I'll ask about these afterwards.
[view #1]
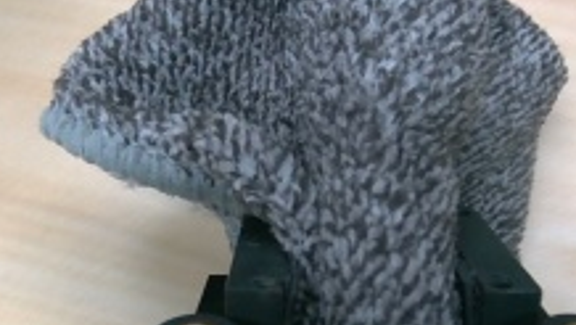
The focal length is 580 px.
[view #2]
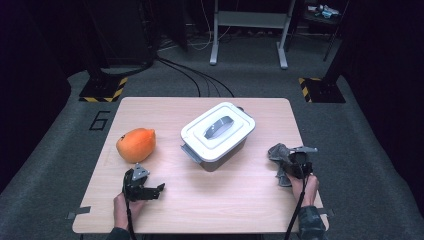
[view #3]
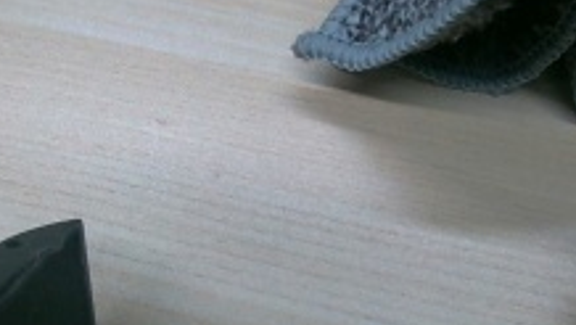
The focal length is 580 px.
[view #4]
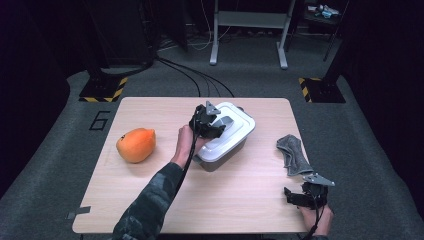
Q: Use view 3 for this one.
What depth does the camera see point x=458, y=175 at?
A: 4.4in.
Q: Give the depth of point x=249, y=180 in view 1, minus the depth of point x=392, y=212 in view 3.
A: -1.1in.
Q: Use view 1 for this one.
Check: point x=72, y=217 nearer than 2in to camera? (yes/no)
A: No.
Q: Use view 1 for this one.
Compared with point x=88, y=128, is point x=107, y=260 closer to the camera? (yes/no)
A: No.
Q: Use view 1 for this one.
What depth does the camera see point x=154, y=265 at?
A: 4.9in.
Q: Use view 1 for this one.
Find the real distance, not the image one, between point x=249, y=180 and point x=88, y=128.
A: 1.0in.
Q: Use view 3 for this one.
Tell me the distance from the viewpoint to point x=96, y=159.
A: 4.6in.
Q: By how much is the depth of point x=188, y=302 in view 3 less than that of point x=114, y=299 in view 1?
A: 0.9in.
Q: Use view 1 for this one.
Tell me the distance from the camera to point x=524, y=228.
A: 4.9in.
